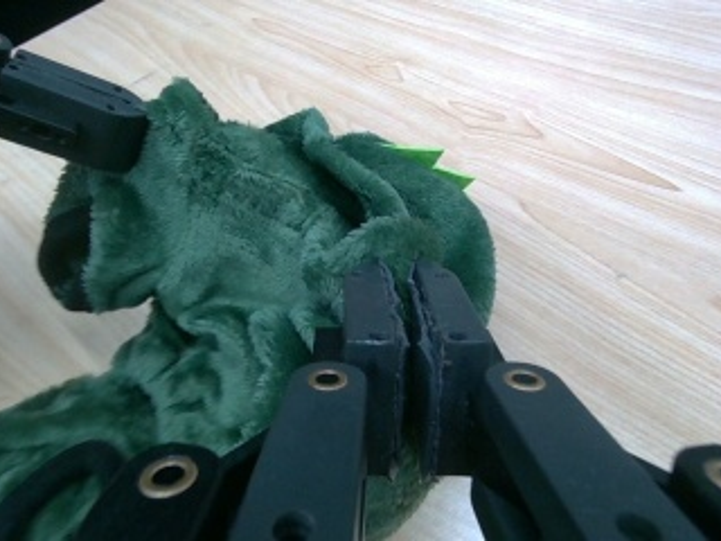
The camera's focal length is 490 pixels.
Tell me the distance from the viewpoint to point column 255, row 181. I'd estimate 6.1 inches.
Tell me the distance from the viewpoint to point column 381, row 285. I'd estimate 3.9 inches.
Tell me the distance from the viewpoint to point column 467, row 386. I'd estimate 3.1 inches.
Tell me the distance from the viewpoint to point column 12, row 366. I'd estimate 8.8 inches.
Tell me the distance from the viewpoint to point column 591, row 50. I'd estimate 12.3 inches.
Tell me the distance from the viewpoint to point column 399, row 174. I'd estimate 6.0 inches.
